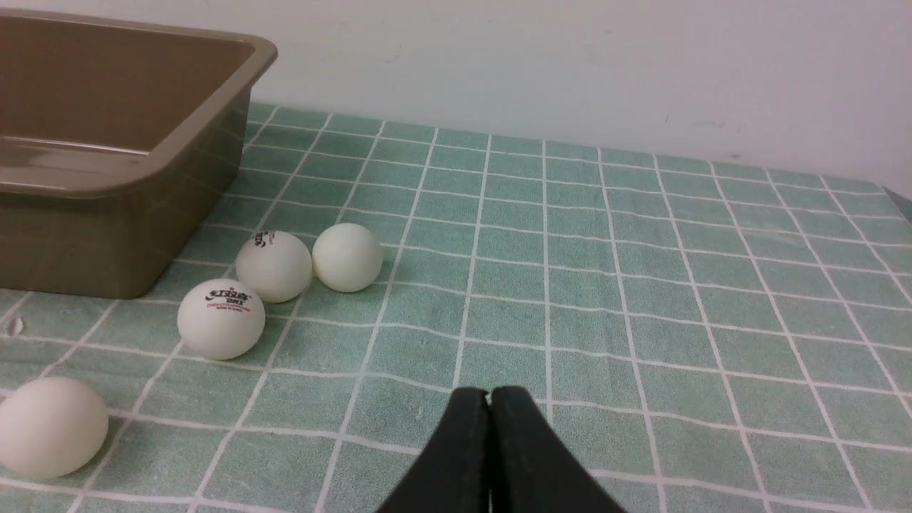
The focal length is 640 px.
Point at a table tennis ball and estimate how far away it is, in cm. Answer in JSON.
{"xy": [43, 427], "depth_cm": 25.4}
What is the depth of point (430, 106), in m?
0.587
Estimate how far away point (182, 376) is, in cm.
32.2
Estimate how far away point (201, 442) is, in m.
0.292
